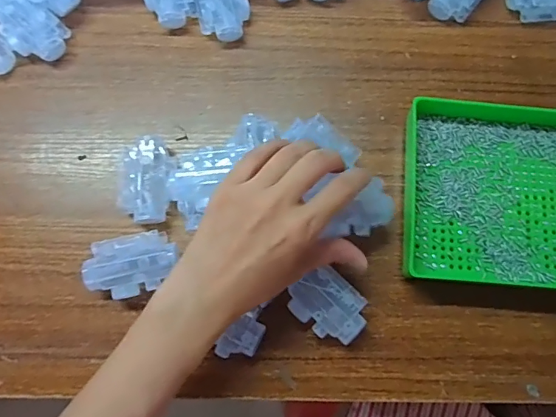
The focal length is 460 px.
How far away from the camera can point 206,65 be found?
42.6 cm

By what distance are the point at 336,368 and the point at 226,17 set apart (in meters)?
0.31

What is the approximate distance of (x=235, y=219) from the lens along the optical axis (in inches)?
11.52

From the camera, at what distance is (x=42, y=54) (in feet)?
1.38

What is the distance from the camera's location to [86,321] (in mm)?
380

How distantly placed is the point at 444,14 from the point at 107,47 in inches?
12.57

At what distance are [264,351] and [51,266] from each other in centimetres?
18.5

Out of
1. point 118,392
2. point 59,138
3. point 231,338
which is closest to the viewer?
point 118,392

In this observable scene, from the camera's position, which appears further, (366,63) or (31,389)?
(366,63)

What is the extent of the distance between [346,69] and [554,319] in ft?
0.90

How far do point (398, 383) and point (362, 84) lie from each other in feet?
0.83

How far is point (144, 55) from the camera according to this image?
0.43m

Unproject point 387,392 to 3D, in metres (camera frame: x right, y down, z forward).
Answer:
(0.085, 0.140, 0.354)

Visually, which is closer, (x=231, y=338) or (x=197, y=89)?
(x=231, y=338)

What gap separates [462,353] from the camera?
1.177ft

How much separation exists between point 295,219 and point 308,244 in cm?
1.8

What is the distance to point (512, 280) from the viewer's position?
355 mm

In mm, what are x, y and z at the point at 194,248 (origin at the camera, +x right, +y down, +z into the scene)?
(-52, 25, 298)

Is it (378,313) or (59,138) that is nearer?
(378,313)

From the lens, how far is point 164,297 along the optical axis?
294 millimetres

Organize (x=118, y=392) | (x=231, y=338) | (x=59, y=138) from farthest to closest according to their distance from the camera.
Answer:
(x=59, y=138), (x=231, y=338), (x=118, y=392)

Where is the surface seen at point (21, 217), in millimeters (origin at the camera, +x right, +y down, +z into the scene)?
(-212, 6, 400)

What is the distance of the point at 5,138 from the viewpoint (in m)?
0.42
